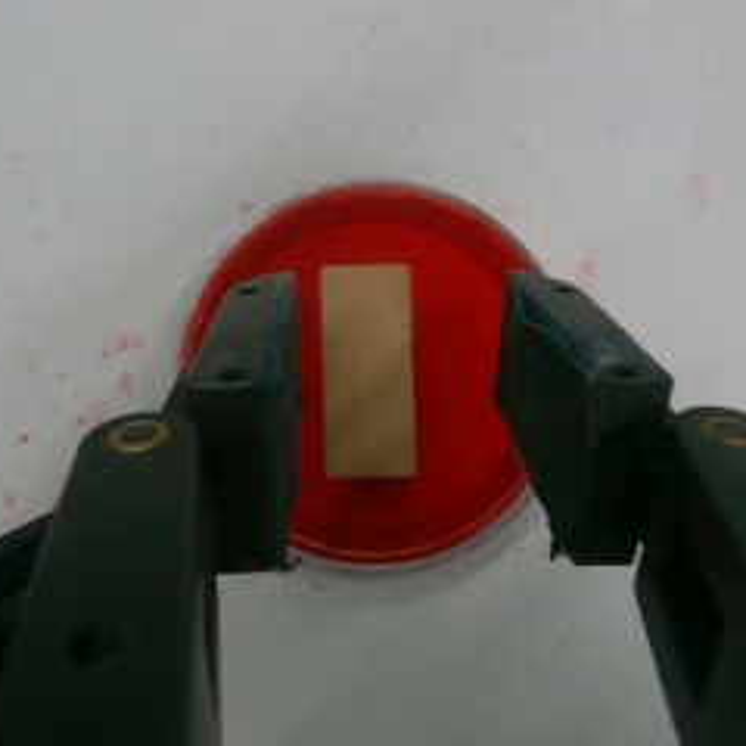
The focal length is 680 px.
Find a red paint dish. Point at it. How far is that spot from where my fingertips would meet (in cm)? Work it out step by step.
Where the fingertips would meet: pixel (393, 344), depth ≈ 10.8 cm
Red paint dish: pixel (371, 520), depth ≈ 13.2 cm
Ahead = object depth − fingertip depth = 13.2 − 10.8 = 2.4 cm
Right of the fingertips ≈ -0.3 cm
Down from the fingertips ≈ 3.3 cm
Total distance = √(ahead² + right² + down²) = √(2.4² + (-0.3)² + 3.3²) = 4.1 cm
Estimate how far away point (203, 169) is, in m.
0.16
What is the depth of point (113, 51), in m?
0.16
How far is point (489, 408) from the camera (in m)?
0.13
